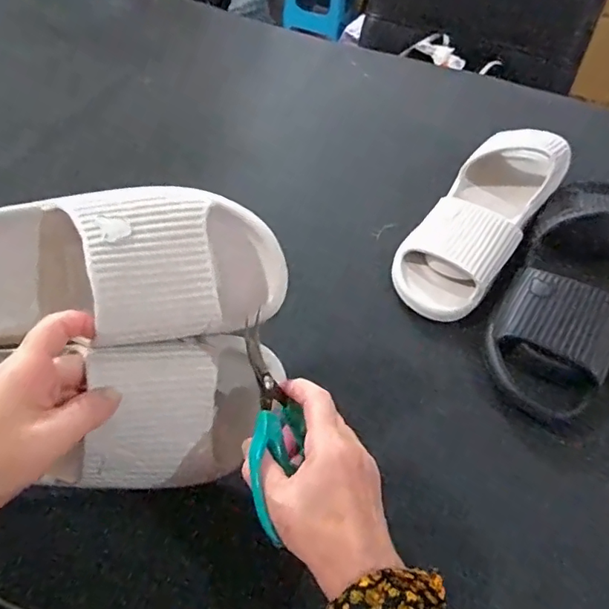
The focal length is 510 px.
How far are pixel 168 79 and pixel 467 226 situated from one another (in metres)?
0.564

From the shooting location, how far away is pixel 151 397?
34.8 centimetres

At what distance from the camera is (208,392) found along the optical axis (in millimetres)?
367

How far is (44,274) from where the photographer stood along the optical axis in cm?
37.3

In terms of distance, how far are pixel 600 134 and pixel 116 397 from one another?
815 millimetres

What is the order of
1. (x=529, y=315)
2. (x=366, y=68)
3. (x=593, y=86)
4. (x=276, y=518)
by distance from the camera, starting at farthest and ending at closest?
(x=593, y=86), (x=366, y=68), (x=529, y=315), (x=276, y=518)

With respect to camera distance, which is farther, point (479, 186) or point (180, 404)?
point (479, 186)

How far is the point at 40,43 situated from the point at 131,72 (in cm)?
16.0

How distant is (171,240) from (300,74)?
2.179 ft

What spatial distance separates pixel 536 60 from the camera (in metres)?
1.240

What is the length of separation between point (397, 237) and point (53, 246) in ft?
1.290

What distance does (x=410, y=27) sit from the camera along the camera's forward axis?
1.303 metres

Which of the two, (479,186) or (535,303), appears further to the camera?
(479,186)

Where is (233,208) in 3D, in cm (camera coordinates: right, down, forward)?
(-5.4, -7.3, 38.9)

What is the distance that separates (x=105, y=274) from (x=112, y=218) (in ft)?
0.143

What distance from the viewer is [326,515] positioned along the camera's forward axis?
1.012 ft

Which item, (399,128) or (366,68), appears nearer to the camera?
(399,128)

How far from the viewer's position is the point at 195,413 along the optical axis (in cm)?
36.5

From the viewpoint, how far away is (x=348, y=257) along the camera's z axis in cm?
61.7

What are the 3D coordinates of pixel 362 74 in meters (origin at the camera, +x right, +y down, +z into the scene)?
(0.103, -0.411, 0.914)

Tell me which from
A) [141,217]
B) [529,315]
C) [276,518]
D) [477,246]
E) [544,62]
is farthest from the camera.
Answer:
[544,62]

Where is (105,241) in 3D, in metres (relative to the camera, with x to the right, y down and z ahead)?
(-0.130, -0.041, 0.332)

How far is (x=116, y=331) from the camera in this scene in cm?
33.2
